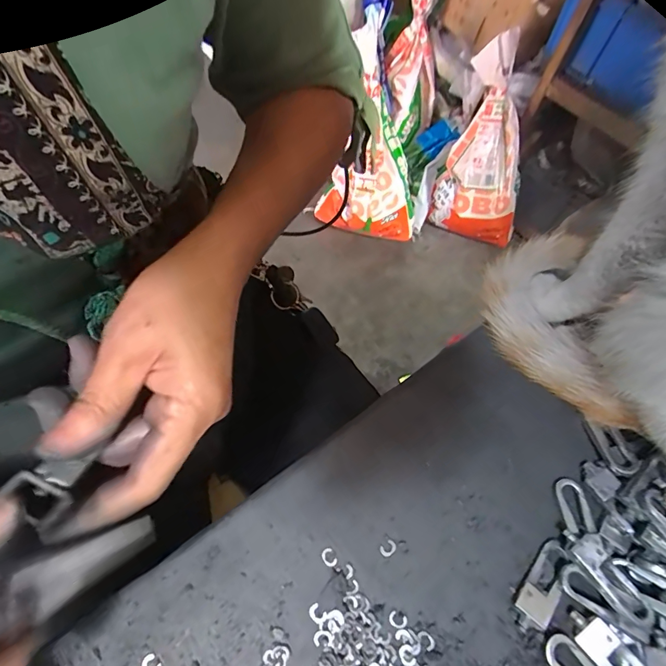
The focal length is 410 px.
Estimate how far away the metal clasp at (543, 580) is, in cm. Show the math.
Edge pixels: (559, 540), (523, 627)
Actual span ≈ 4.4 cm
Span in the image = √((559 - 523)² + (627 - 540)²) = 94 px
Depth = focal length · actual span / span in the image = 410 · 4.4 / 94 = 19.2 cm
